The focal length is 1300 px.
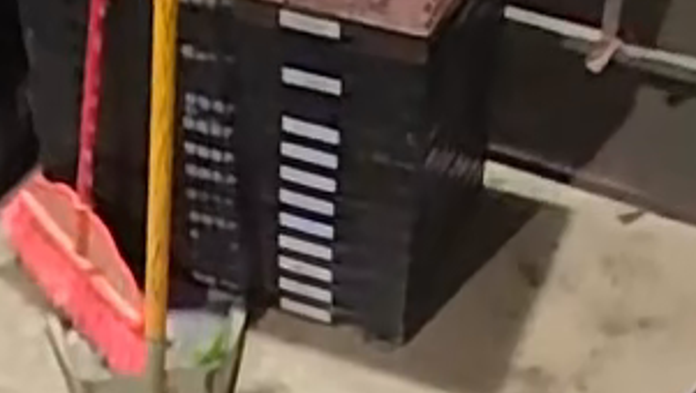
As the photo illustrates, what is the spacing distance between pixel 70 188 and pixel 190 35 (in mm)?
359

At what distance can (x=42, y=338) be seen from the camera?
2.018m

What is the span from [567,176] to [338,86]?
2.814 ft

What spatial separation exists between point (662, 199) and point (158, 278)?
1.015 meters

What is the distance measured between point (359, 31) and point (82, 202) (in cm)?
52.4

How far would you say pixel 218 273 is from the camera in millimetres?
2020

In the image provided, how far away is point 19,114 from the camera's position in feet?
6.624

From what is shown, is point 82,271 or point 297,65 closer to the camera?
point 297,65

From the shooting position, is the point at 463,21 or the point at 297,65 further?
the point at 463,21

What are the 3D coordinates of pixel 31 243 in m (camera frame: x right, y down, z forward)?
(-0.493, 0.073, 2.033)

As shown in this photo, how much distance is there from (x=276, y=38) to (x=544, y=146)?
0.833m

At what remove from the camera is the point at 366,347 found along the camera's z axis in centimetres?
197.2

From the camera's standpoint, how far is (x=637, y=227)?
231.2 centimetres

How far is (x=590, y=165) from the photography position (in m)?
2.443

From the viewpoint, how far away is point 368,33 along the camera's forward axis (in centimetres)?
164.8

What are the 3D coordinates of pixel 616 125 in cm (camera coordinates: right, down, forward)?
(50.6, -13.4, 246.0)

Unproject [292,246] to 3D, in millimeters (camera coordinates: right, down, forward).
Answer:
(-83, 74, 1955)

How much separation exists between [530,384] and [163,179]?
0.604m

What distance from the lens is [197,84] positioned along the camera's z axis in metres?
1.766

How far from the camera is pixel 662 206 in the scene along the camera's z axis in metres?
2.353
